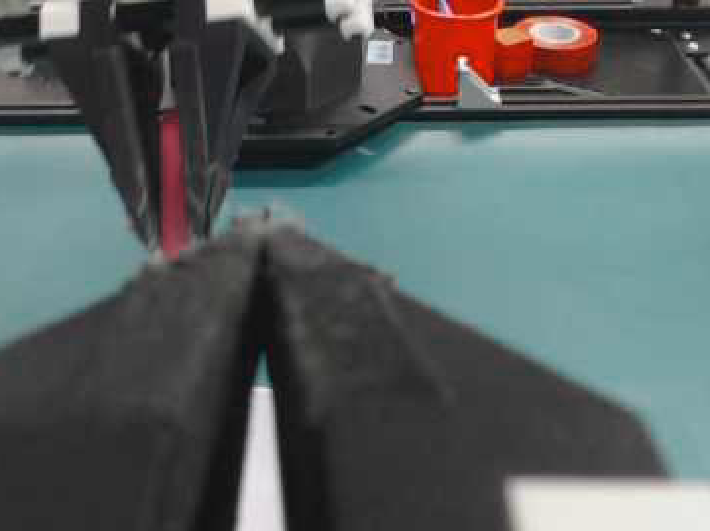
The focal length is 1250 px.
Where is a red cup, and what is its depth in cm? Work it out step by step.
Position in the image: (445, 40)
Edges: (415, 40), (494, 40)
Size in pixels = 494 − 415 = 79 px
True size ≈ 5.0 cm
Depth = focal length × true size / size in pixels = 1250 × 5.0 / 79 = 79.1 cm
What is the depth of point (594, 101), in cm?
79.0
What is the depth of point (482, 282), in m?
0.631
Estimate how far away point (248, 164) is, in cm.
73.1
